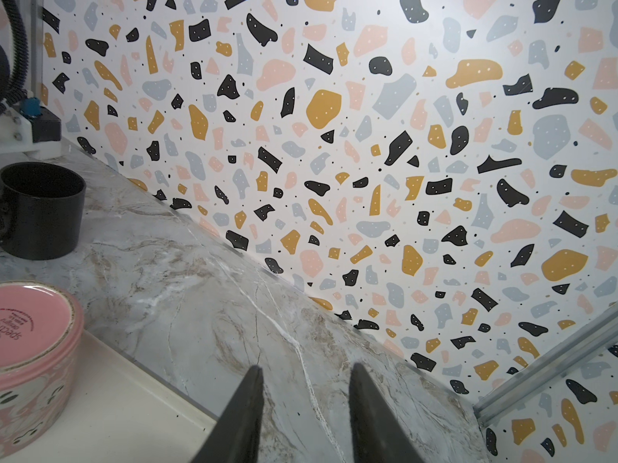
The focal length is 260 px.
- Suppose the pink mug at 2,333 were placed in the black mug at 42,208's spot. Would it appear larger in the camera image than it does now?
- no
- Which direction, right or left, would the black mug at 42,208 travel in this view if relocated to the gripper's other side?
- right
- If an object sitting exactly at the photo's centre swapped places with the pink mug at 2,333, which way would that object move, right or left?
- left
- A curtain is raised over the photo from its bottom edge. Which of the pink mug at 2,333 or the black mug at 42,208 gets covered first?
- the pink mug
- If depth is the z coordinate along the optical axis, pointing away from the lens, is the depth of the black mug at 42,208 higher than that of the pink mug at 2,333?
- yes
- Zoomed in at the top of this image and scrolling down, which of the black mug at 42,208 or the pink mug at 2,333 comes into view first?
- the black mug
